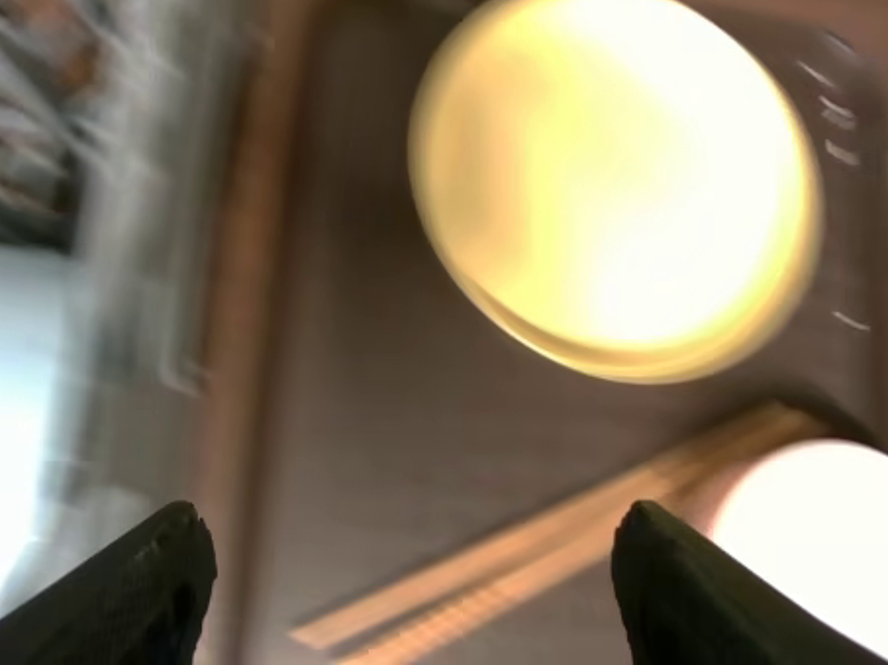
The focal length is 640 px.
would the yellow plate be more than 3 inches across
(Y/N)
Y
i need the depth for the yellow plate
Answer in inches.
11.9 inches
